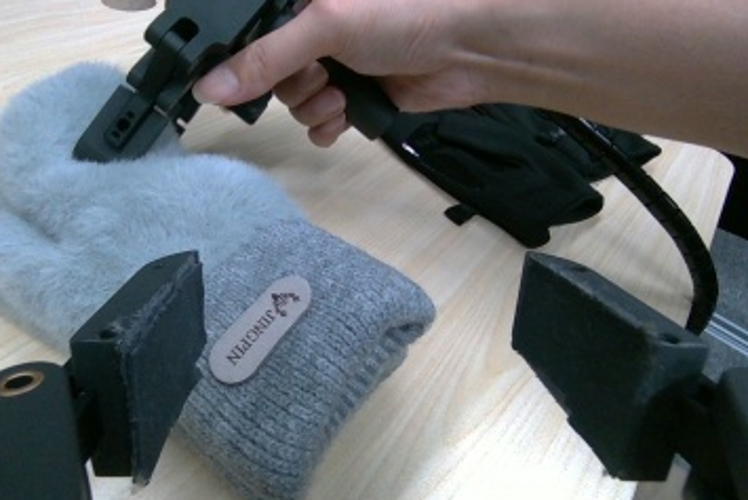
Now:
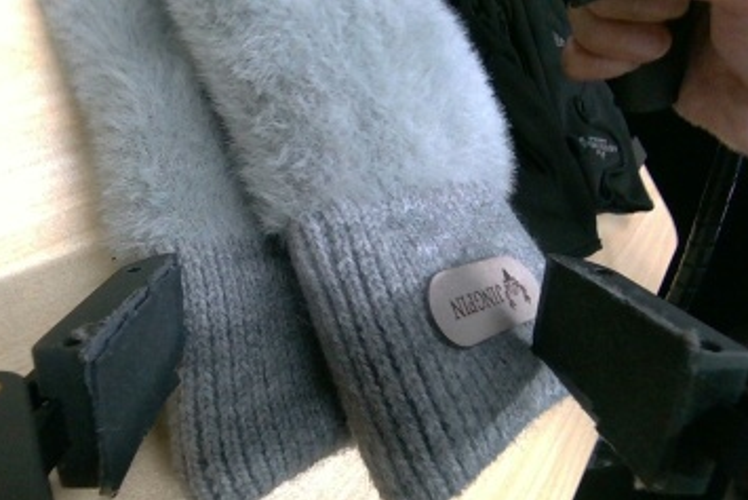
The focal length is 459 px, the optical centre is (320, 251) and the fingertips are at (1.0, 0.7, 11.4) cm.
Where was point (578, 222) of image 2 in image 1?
[569, 189]
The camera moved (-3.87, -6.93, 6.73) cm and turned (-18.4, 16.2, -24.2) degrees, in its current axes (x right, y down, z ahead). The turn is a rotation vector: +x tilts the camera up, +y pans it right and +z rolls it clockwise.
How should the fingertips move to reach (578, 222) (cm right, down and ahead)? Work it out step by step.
Same point in image 1: (569, 189)
Lens distortion: small
With the camera's turn undone = (569, 189) rotated by (18.4, -16.2, 24.2) degrees = (465, 127)
Shift in x = 465 - 578 = -113 px
Pixels from centre = 465 - 320 = 145 px
Depth = (focal length * move right - pixels from centre * move ahead) / shift = (459 * (-3.87) - 145 * 6.73) / (-113) = (-1776.33 - 975.85) / (-113) = -2752.18 / (-113) = 24.4 cm
Right of the camera = (x - centre x) * depth / focal length = (578 - 320) * 24.4 / 459 = 13.7 cm
Down from the camera = (y - centre y) * depth / focal length = (222 - 251) * 24.4 / 459 = -1.5 cm
From the fingertips = (right, down, depth) - fingertips = (13.7, -1.5, 24.4) - (1.0, 0.7, 11.4) = (12.7, -2.2, 13.0) cm
Between the fingers? no
